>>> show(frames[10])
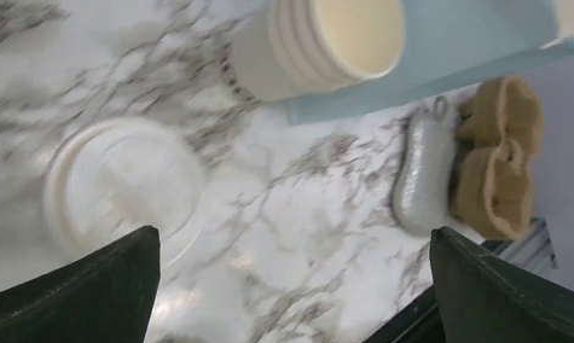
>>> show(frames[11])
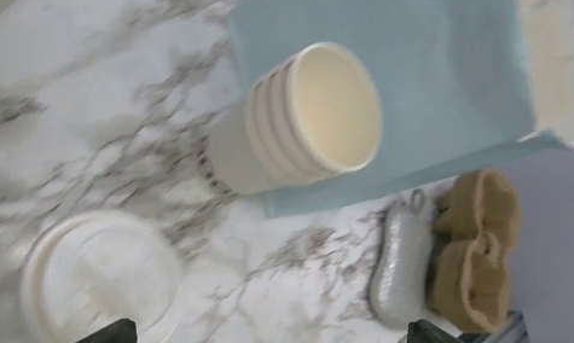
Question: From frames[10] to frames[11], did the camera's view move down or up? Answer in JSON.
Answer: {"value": "up"}

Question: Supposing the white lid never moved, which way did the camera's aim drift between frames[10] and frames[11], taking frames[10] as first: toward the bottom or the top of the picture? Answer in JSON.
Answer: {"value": "the top"}

